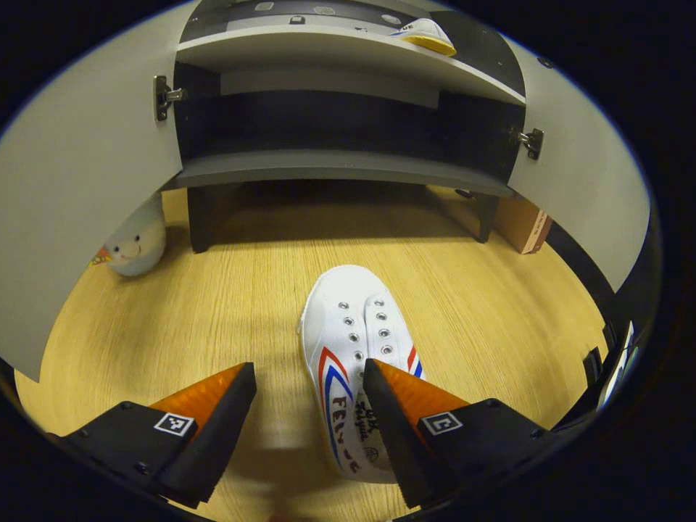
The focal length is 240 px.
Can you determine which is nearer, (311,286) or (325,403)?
(325,403)

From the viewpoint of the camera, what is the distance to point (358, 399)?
136 millimetres

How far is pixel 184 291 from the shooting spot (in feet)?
0.719

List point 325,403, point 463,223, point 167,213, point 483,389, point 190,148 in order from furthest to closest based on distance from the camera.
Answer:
point 463,223 → point 167,213 → point 190,148 → point 483,389 → point 325,403

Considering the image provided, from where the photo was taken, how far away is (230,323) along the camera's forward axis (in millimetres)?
202

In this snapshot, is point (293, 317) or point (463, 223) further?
point (463, 223)

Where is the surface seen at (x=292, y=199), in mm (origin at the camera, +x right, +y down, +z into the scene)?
(-101, -131, 410)

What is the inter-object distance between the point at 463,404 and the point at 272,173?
257mm

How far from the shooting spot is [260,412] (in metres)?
0.143

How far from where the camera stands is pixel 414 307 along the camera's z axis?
256 millimetres

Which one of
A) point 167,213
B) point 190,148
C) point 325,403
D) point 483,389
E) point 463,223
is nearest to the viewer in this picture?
point 325,403

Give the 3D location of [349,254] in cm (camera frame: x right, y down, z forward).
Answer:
(0.2, -0.9, 31.1)

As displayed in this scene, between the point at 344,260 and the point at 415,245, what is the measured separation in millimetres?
124

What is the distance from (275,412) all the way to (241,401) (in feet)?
0.215

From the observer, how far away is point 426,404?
9.0 cm

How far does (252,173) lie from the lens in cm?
20.2

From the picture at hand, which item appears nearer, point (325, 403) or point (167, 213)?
point (325, 403)

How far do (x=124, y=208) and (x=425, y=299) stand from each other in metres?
0.320

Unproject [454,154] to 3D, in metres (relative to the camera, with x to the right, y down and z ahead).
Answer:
(0.223, -0.239, 0.385)

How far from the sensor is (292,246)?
310 mm

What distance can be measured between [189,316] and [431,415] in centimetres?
23.9

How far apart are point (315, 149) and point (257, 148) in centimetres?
7.4

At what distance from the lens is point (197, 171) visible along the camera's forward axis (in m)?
0.191
